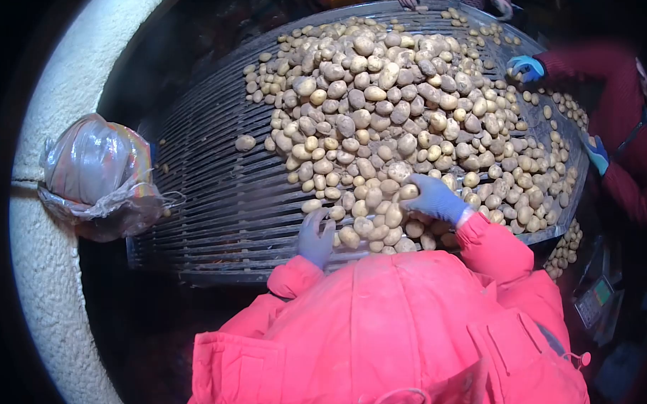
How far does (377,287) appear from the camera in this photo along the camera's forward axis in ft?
0.706

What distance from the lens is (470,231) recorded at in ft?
1.041

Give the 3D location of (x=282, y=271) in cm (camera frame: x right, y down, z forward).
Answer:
(-8.4, 13.6, 41.6)

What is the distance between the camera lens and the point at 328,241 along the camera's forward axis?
45.0 centimetres

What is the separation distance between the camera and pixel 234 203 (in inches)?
27.87

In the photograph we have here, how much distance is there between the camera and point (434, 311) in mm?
161

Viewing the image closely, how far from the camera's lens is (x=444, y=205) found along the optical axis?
1.202 ft

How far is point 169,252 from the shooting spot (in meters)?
0.839

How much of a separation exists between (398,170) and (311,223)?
23.6 cm

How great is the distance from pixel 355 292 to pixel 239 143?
628 mm

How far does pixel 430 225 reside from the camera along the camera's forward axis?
1.594 ft

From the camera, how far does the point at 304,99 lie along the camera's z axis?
545 mm

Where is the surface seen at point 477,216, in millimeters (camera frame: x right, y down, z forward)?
(272, 23, 318)

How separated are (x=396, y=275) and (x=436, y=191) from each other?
228 millimetres

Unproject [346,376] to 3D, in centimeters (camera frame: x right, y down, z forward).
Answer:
(1.4, 12.9, 12.4)

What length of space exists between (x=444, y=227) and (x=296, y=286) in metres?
0.369

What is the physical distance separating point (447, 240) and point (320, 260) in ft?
1.022
